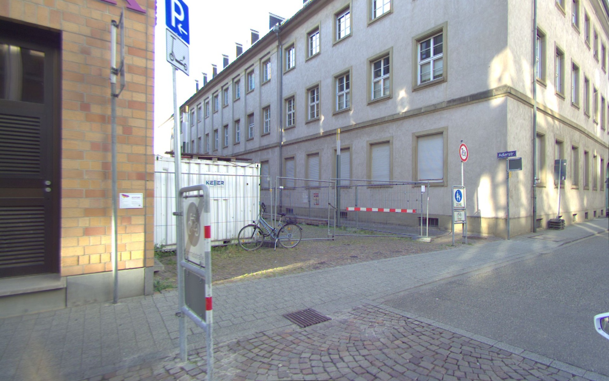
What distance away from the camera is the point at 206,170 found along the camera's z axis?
8432mm

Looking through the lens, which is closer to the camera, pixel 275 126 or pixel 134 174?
pixel 134 174

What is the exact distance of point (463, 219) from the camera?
32.7 feet

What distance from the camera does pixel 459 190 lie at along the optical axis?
395 inches

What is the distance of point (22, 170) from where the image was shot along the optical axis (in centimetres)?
419

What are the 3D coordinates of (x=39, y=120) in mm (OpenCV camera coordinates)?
(-3651, -947, 4263)

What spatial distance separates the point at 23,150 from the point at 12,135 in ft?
0.71

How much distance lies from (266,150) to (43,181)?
2043 centimetres

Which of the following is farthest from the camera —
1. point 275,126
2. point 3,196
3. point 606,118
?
point 606,118

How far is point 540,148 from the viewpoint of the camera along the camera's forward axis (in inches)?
544

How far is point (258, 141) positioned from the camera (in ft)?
84.5

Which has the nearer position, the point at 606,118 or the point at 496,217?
the point at 496,217

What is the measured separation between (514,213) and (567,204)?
754 cm

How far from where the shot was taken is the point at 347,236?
10920mm

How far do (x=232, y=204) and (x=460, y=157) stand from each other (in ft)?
24.2

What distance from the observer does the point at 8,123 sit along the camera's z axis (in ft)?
13.5

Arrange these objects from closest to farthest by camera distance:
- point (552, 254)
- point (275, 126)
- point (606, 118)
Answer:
1. point (552, 254)
2. point (275, 126)
3. point (606, 118)

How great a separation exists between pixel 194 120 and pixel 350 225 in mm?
31597

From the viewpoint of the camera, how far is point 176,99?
308cm

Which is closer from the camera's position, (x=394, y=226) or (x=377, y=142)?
(x=394, y=226)

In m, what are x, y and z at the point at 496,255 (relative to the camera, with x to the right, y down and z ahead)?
(4.74, 1.51, 7.79)

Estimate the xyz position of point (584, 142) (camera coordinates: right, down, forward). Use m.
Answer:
(17.01, -2.97, 19.16)

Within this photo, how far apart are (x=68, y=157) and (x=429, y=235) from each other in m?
10.6
